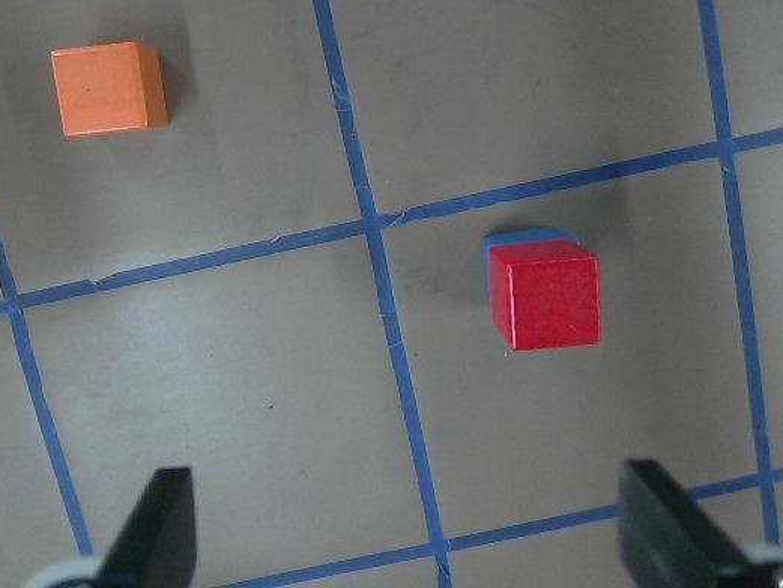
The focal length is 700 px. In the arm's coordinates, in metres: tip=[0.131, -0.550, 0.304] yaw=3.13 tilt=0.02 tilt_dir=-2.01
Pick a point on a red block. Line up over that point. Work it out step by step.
Red block: at (546, 286)
Where the gripper would land: (366, 270)
Gap right in the picture: about 0.094 m
Gap up in the picture: about 0.004 m
Picture right, in the arm's axes = (cos(yaw), sin(yaw)) = (cos(3.13), sin(3.13)) = (-1.000, 0.012)
Picture up, in the arm's axes = (-sin(yaw), cos(yaw)) = (-0.012, -1.000)
Move = gap right * picture right + gap up * picture up = 0.094 * (-1.000, 0.012) + 0.004 * (-0.012, -1.000) = (-0.094, -0.003) m
Target = tip + move = (0.131, -0.550) + (-0.094, -0.003) = (0.037, -0.553) m
Distance to move = sqrt((-0.094)^2 + (-0.003)^2) = 0.094 m
Already lined up (within 0.02 m)? 0.094 >= 0.02, so no
